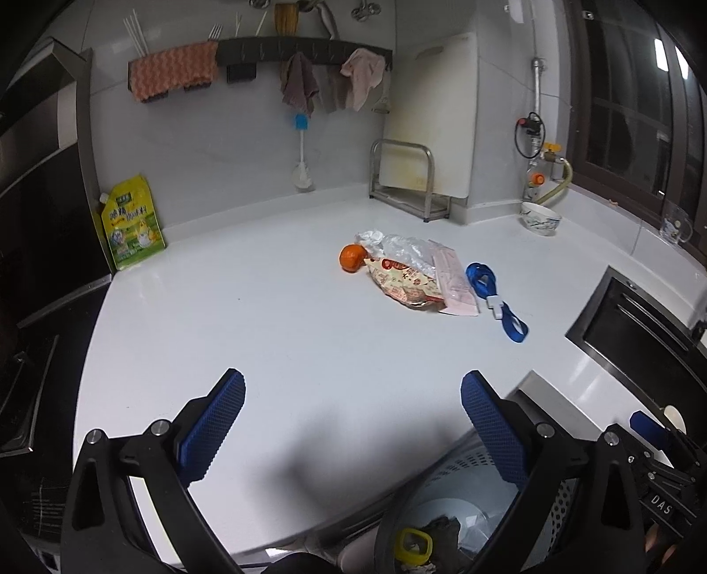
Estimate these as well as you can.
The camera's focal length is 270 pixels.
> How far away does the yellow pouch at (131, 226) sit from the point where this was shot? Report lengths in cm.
It's 40.9 centimetres away.
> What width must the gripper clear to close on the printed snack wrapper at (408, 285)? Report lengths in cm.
4.4 centimetres, roughly.
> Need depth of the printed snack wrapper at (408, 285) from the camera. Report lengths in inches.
About 13.0 inches.
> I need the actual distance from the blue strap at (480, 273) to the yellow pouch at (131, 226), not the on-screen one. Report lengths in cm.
I get 65.4 centimetres.
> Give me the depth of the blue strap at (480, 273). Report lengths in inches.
13.9 inches or so.
